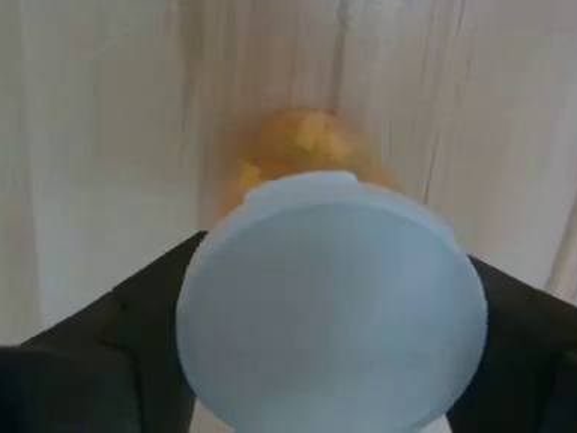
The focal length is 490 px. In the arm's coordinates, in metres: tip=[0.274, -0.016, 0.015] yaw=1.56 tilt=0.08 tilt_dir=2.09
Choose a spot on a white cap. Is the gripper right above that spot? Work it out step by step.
White cap: pixel (332, 296)
Where the gripper would land: (308, 248)
Error right in the image: about -0.003 m
Error up in the image: about 0.013 m, ignoring height (the point only appears below the landing spot because of the viewpoint)
Image right, in the arm's axes = (cos(yaw), sin(yaw)) = (cos(1.56), sin(1.56)) = (0.011, 1.000)
Image up, in the arm's axes = (-sin(yaw), cos(yaw)) = (-1.000, 0.011)
Move = error right * image right + error up * image up = -0.003 * (0.011, 1.000) + 0.013 * (-1.000, 0.011) = (-0.013, -0.003) m
New position = tip + move = (0.274, -0.016) + (-0.013, -0.003) = (0.261, -0.019) m
Length of the move = sqrt((-0.013)^2 + (-0.003)^2) = 0.013 m
Lined up (within 0.02 m)? 0.013 < 0.02, so yes
